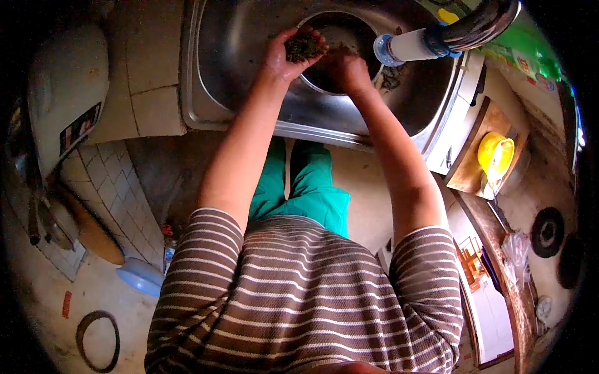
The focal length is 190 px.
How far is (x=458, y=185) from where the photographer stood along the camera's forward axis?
0.548 m

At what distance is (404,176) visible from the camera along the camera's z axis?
0.858ft

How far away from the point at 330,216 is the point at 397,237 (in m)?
0.349

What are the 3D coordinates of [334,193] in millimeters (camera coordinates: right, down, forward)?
(134, -4, 656)

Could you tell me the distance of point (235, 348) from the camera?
0.420ft

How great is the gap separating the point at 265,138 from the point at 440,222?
29.3 cm

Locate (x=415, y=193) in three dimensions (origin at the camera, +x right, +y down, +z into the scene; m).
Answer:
(0.174, -0.002, 0.241)

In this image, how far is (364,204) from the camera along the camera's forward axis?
5.449 feet

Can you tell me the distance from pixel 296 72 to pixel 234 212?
0.262 m

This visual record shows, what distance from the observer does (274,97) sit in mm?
282

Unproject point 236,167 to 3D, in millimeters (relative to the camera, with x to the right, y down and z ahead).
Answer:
(-84, -40, 267)

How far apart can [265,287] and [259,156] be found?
0.634ft

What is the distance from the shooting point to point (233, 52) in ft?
1.016

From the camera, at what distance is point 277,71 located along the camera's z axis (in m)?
0.270

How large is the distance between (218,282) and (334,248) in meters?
0.168

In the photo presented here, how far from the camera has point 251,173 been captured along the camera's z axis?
0.953 ft

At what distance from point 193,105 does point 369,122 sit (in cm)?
32.1

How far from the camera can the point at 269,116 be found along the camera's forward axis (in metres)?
0.286
